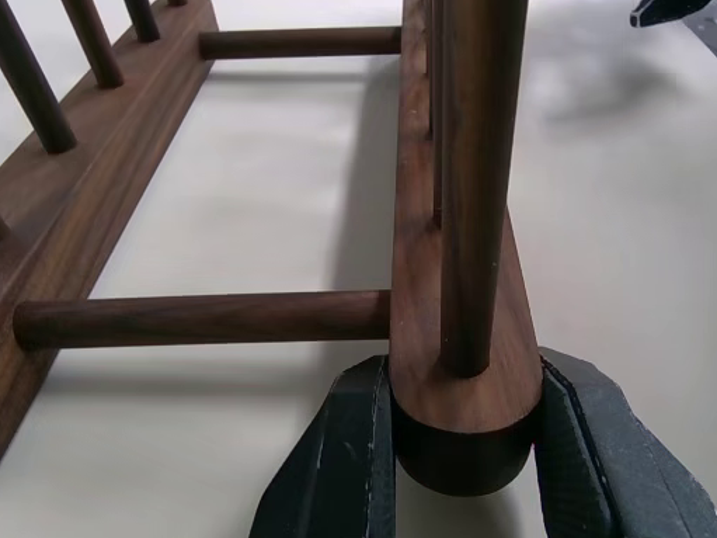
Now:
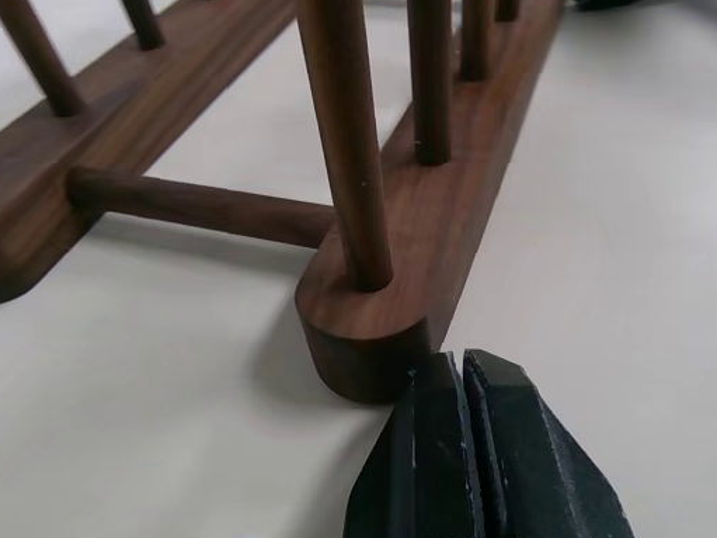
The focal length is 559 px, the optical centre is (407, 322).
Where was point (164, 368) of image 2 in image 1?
[193, 522]
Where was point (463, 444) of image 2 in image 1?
on the gripper
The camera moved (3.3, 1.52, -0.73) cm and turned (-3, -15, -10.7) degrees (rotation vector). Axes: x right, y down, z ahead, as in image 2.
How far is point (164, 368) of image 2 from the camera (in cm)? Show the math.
Match in image 1: (193, 522)
Lens distortion: small
With the camera's turn undone = (193, 522) rotated by (3, 15, 10.7) degrees = (323, 451)
Parallax in x = 323 - 164 = 159 px
Pixels from centre = 323 - 407 = -84 px
Depth = (focal length · move right - pixels from centre · move ahead) / parallax = (559 · 3.3 - (-84) · (-0.73)) / 159 = (1844.7 - 61.32) / 159 = 1783.38 / 159 = 11.2 cm
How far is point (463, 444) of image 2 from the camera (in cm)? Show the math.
Match in image 1: it moves with the camera, so can't triangulate
Estimated depth ≈ 6.9 cm
